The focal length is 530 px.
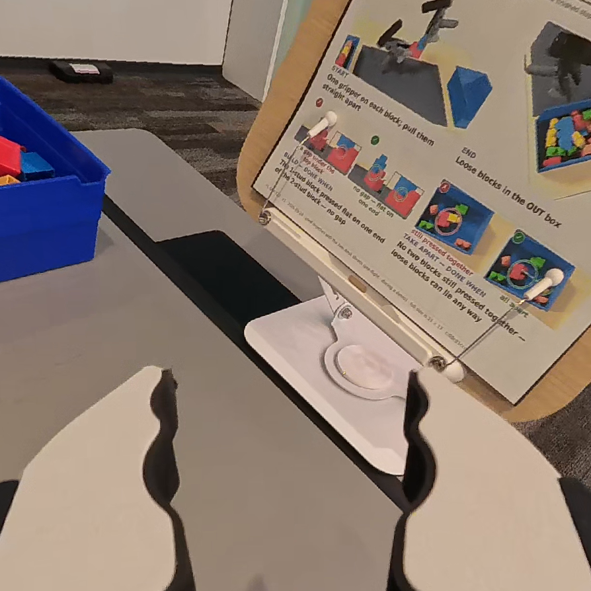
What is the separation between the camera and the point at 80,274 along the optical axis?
561 mm

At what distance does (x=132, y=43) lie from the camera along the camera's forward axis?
10.656ft

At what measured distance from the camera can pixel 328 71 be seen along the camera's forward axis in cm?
45.8

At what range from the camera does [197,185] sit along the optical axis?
78.7 cm

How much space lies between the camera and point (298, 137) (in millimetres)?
468

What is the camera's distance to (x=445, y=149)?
0.394 meters

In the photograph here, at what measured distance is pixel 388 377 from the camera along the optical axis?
0.540 m

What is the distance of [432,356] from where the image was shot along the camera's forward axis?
36.3 centimetres

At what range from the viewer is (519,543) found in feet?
0.239
